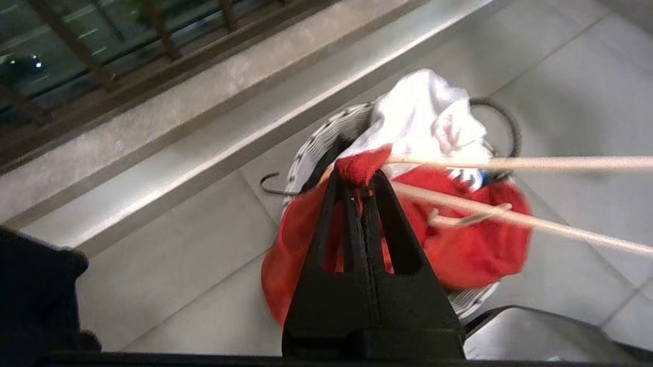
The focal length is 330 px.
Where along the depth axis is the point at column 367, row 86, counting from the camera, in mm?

around 986 millimetres

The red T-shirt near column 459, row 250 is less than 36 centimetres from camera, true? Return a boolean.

false

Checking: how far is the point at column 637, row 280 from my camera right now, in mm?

around 779 millimetres

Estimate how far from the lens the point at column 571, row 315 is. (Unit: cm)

around 75.1 centimetres

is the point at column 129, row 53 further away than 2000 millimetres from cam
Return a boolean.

false

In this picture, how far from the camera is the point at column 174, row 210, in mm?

around 868 millimetres

